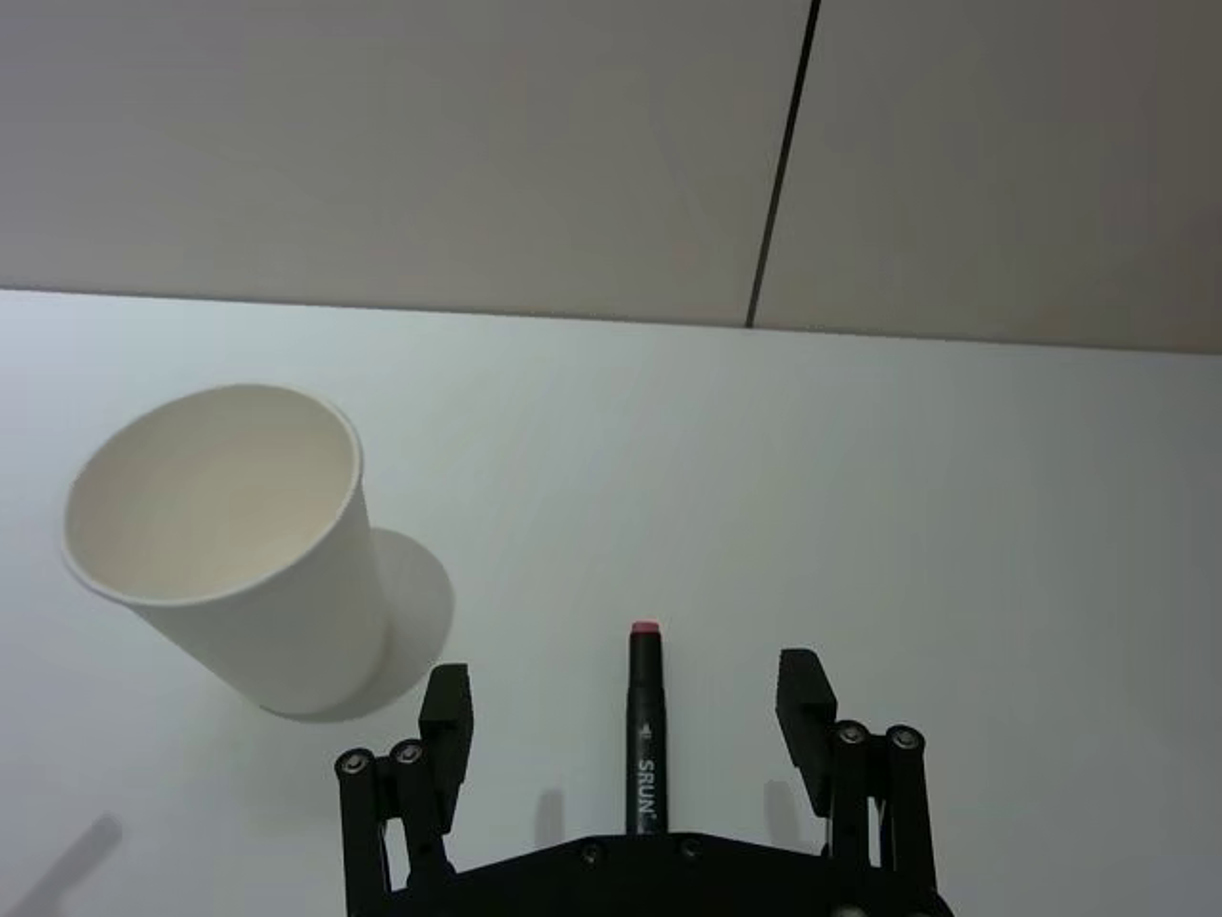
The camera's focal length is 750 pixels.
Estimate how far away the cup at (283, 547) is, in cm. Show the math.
True size: about 11.9 cm
Endpoints: (117, 433), (389, 619)
Size in the image = sqrt((389 - 117)^2 + (619 - 433)^2) = 330 px
Distance from the camera = focal length * true size / size in the image = 750 * 11.9 / 330 = 27.0 cm
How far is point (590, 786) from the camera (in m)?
0.290
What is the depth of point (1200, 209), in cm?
38.3
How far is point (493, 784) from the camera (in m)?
0.290
